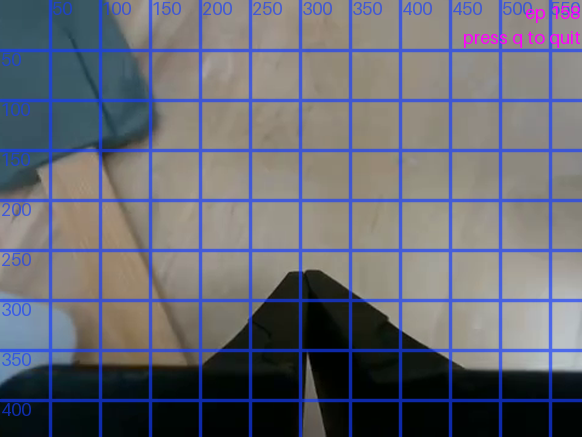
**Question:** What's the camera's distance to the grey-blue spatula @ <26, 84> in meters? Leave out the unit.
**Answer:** 0.119

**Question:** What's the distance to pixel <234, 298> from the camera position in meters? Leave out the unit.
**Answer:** 0.121

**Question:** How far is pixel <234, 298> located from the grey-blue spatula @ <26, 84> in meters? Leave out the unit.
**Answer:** 0.096

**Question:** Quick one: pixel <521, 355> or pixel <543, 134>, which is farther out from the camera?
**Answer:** pixel <543, 134>

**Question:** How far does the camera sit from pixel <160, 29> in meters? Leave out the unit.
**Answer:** 0.140

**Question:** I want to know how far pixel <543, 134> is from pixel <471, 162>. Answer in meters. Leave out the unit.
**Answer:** 0.033

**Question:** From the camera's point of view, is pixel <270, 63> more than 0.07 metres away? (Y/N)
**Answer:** Y

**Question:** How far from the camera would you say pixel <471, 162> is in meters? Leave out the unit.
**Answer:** 0.148

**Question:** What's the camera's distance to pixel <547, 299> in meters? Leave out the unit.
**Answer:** 0.140

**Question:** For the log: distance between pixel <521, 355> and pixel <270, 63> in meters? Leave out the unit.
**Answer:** 0.131

